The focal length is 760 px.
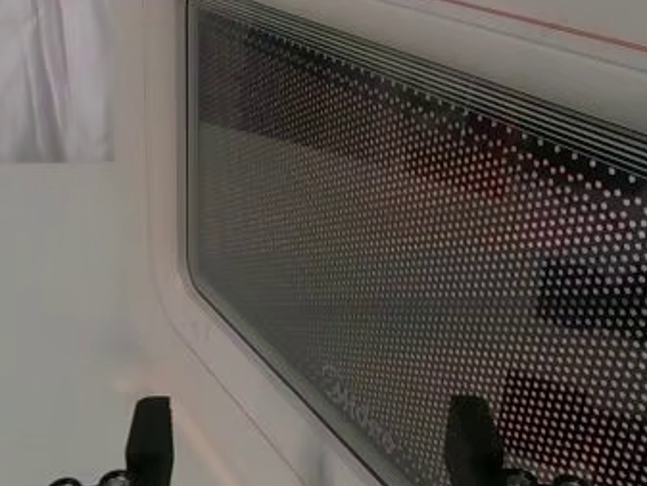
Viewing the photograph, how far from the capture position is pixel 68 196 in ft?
1.790

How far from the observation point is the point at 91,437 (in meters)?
0.346

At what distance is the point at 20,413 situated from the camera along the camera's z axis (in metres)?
0.356

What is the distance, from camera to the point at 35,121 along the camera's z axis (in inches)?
25.86

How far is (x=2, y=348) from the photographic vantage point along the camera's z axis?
1.293 ft

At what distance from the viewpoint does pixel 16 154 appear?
66.5cm

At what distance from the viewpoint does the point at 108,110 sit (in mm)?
661

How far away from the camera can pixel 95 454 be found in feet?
1.105
